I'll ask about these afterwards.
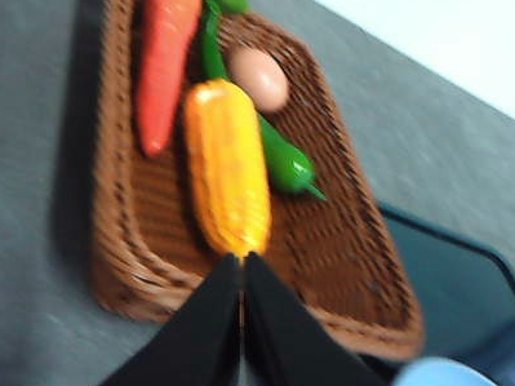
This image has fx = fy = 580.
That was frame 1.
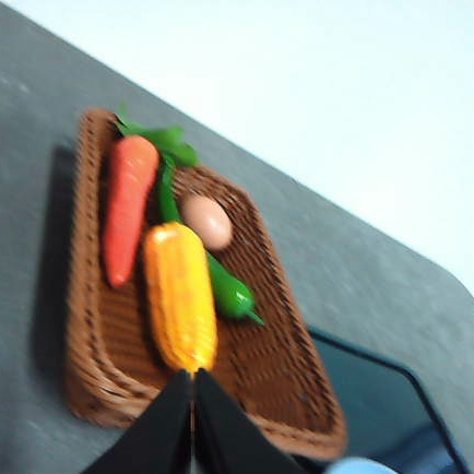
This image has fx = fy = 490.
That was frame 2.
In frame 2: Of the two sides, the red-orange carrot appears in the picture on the left.
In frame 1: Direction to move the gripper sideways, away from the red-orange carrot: right.
